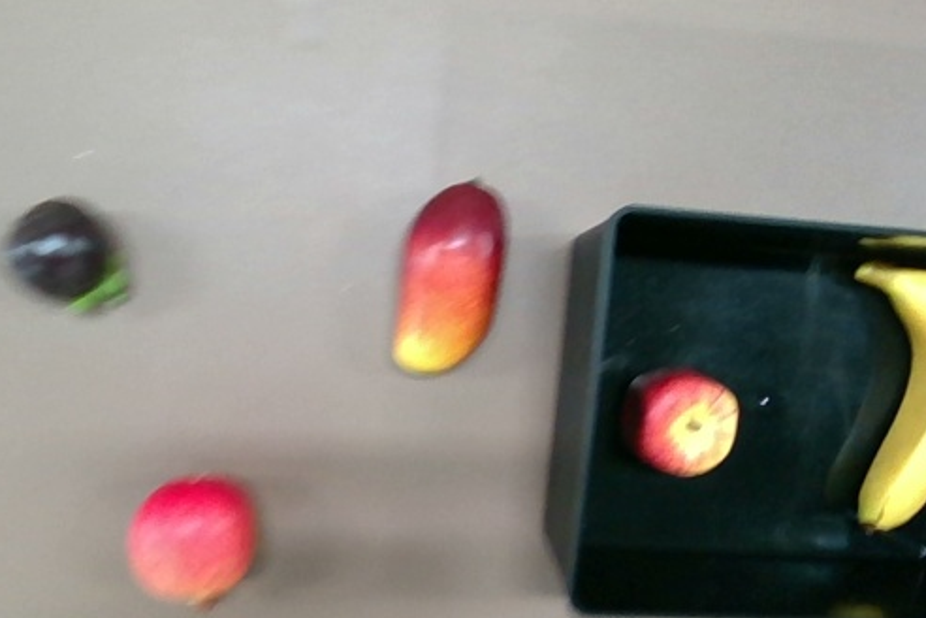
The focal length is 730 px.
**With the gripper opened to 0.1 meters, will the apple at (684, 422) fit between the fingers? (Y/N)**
Y

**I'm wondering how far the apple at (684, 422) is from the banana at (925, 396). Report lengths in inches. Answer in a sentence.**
The distance separating the banana at (925, 396) and the apple at (684, 422) is roughly 7.9 inches.

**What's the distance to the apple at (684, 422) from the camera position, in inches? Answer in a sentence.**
From the viewpoint of this photo, the apple at (684, 422) is 18.0 inches away.

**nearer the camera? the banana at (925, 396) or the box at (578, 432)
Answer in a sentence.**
Measured from the camera, the closer of the banana at (925, 396) and the box at (578, 432) is the box.

